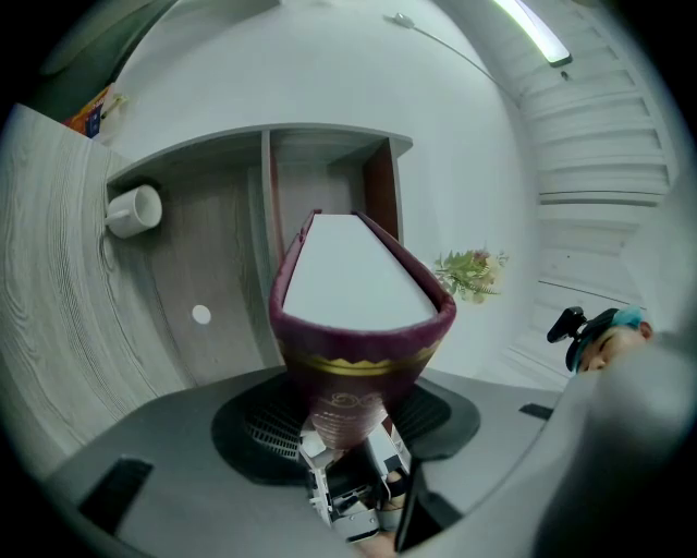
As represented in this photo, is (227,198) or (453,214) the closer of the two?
(227,198)

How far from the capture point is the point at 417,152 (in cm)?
40.7

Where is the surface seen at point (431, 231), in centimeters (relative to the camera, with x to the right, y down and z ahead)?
(25.3, -14.6, 46.4)

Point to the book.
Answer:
(355,277)

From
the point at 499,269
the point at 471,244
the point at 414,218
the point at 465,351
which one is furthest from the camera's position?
the point at 465,351

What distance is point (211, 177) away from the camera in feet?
0.859

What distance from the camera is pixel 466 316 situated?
59.7 centimetres

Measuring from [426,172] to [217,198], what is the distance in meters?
0.564

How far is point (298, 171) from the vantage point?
0.320 m

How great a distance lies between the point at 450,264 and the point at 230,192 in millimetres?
530

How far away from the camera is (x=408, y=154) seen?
0.400 m

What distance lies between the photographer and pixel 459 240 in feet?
1.671

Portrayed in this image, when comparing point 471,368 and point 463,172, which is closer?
point 463,172

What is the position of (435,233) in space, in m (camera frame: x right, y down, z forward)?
(0.267, -0.141, 0.469)

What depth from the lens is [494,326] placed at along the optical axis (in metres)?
0.722

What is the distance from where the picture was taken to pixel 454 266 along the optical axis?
359mm

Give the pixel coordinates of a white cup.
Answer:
[135, 211]

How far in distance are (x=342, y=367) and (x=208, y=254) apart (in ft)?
1.292

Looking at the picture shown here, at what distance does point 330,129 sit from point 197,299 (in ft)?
1.440
